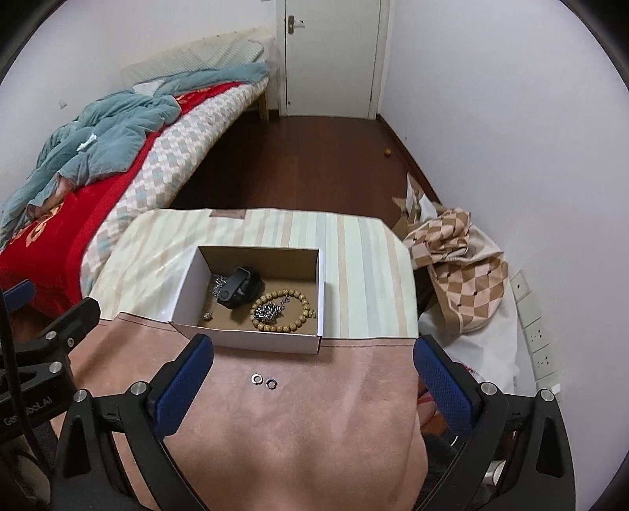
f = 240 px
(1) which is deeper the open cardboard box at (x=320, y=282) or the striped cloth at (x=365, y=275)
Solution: The striped cloth.
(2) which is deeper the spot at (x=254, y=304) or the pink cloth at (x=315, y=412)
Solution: The spot at (x=254, y=304).
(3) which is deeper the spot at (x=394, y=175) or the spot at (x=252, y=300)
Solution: The spot at (x=394, y=175).
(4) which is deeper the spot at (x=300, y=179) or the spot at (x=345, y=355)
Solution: The spot at (x=300, y=179).
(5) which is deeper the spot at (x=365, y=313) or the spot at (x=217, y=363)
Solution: The spot at (x=365, y=313).
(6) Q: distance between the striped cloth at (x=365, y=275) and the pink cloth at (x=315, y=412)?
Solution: 215 millimetres.
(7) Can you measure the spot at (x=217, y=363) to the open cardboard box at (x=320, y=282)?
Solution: 172 millimetres.
